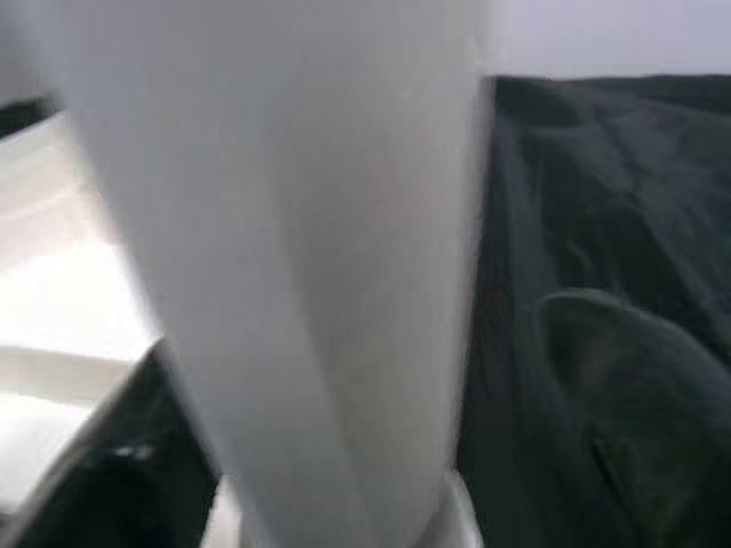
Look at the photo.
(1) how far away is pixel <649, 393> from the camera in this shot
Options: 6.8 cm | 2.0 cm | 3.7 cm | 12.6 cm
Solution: 6.8 cm
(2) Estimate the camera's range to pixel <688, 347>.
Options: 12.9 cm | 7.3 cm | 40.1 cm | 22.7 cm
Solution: 7.3 cm
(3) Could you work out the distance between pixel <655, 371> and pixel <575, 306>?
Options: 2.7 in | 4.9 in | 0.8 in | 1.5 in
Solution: 0.8 in
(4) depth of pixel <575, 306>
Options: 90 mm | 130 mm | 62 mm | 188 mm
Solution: 90 mm
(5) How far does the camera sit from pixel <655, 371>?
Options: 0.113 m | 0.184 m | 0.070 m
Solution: 0.070 m
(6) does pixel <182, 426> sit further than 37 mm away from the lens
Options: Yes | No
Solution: Yes
